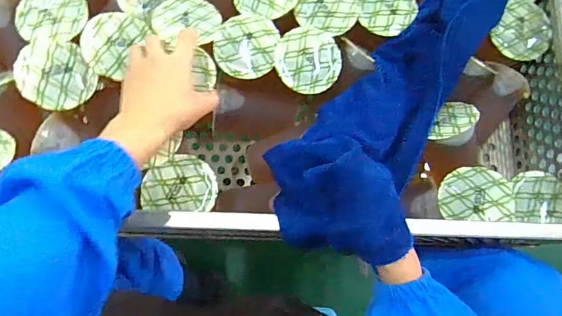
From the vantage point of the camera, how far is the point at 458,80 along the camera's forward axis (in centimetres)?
54.2

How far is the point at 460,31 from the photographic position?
21.24 inches

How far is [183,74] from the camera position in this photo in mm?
455

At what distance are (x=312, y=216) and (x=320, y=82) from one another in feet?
0.636

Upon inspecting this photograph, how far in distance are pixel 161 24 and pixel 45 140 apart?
217 mm

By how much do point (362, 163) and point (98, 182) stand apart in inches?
10.23

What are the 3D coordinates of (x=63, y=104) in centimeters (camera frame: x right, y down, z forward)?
(-28.0, -6.9, 53.0)

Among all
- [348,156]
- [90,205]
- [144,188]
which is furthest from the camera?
[144,188]

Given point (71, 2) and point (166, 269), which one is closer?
point (71, 2)

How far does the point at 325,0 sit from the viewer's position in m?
0.560

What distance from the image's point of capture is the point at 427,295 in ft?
1.209

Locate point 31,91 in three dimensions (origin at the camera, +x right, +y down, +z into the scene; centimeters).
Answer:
(-31.1, -8.3, 51.6)

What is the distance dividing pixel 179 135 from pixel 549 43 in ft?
1.737

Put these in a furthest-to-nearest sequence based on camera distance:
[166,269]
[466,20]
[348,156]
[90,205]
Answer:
1. [166,269]
2. [466,20]
3. [348,156]
4. [90,205]

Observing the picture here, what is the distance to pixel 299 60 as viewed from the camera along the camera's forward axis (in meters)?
0.533

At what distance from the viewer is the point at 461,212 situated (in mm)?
481

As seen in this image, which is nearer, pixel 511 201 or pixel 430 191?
pixel 511 201

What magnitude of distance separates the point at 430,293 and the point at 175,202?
301 millimetres

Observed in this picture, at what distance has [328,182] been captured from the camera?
0.442 metres

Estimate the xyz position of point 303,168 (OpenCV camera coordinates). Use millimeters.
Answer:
(27, 12, 459)

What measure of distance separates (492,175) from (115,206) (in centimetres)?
43.6

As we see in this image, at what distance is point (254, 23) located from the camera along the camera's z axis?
1.785ft

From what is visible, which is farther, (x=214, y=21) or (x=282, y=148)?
(x=214, y=21)
